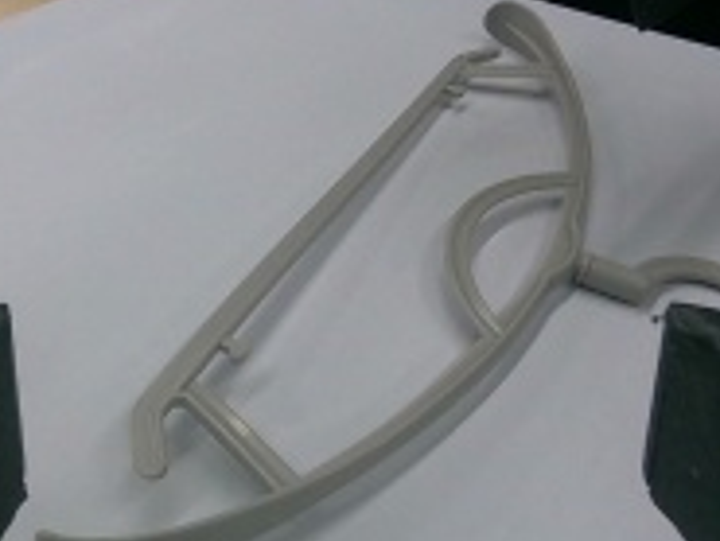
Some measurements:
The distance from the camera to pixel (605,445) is 0.292 metres.
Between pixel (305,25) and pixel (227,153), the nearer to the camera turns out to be pixel (227,153).
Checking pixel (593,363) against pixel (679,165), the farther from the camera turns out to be pixel (679,165).
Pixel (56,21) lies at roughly 0.512 metres from the camera.
